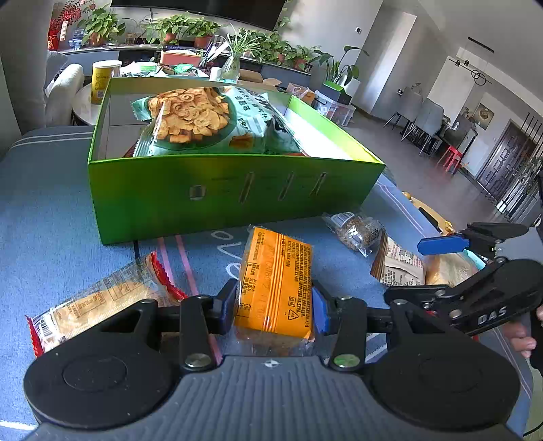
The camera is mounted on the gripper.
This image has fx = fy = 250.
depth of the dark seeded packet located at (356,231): 9 inches
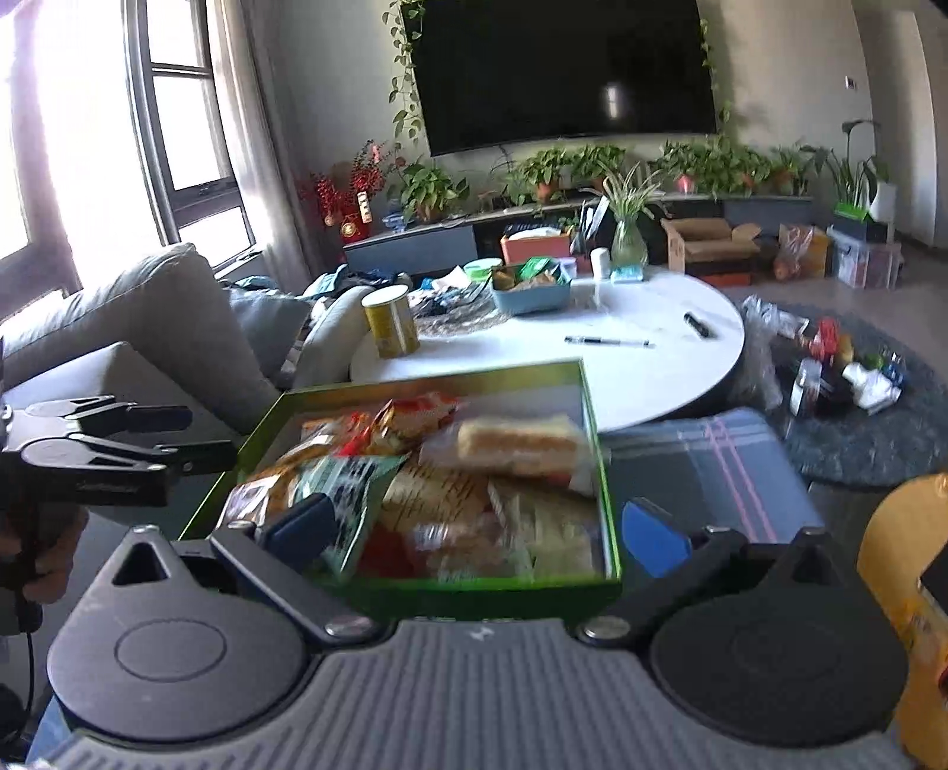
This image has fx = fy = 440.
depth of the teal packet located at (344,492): 9 inches
